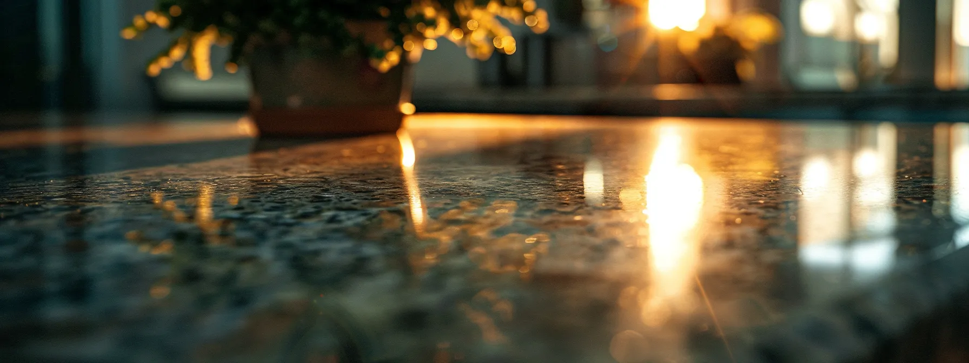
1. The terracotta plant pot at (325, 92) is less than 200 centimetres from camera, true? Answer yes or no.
Yes
